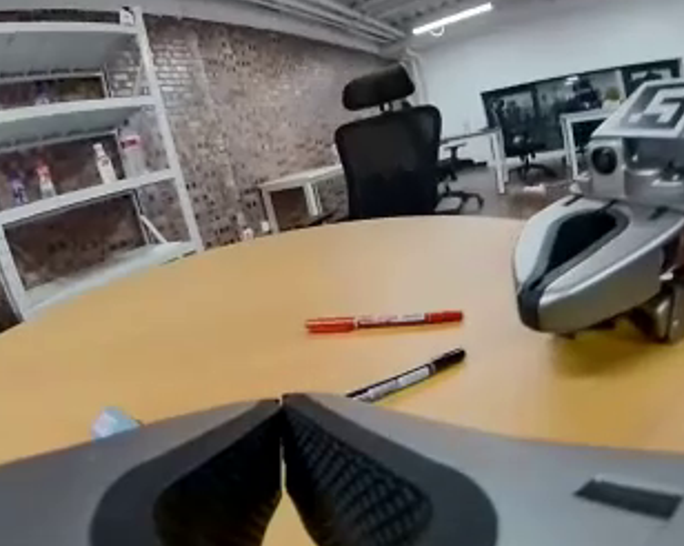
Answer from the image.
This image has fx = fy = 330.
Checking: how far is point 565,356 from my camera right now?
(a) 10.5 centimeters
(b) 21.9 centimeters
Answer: (b)
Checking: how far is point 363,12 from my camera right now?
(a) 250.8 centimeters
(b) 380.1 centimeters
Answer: (b)
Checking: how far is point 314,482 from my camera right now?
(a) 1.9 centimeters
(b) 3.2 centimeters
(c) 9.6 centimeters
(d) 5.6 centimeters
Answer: (c)
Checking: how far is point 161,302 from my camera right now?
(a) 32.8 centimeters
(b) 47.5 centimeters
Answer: (b)
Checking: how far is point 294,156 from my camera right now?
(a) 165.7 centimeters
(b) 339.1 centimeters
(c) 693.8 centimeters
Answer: (b)
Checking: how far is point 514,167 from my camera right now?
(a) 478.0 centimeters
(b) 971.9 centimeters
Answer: (a)
